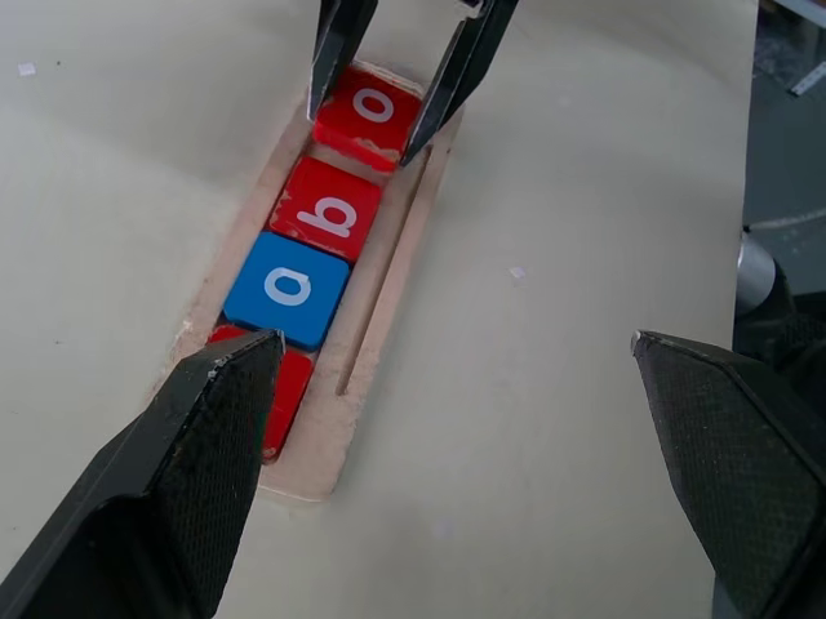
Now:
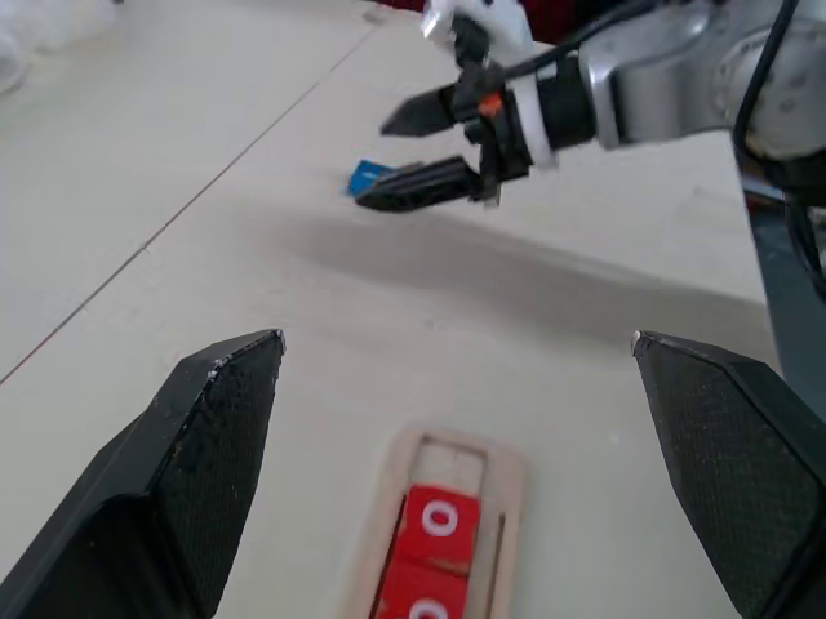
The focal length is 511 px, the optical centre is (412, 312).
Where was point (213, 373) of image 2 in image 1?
on the gripper
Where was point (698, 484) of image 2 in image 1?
on the gripper
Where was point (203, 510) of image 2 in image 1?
on the gripper
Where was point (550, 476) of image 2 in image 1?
[487, 122]
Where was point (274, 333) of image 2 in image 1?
on the gripper
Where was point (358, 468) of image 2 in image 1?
[270, 79]
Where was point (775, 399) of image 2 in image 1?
on the gripper
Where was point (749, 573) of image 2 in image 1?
on the gripper
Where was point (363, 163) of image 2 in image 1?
out of view
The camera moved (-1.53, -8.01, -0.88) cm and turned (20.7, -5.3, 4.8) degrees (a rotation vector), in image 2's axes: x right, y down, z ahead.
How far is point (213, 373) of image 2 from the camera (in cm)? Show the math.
Match in image 1: it moves with the camera, so can't triangulate
Depth ≈ 7.2 cm
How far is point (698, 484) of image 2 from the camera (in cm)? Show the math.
Match in image 1: it moves with the camera, so can't triangulate
Depth ≈ 7.9 cm
